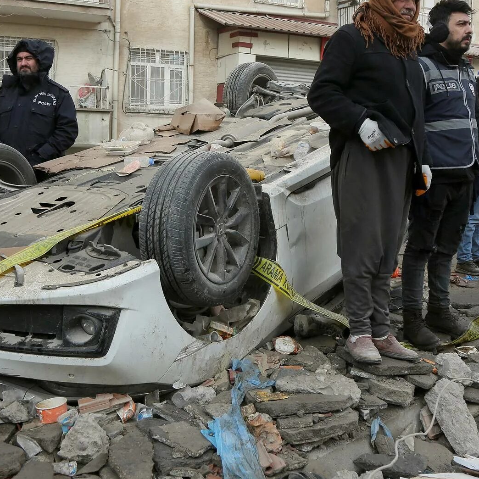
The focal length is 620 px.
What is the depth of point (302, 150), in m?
4.02
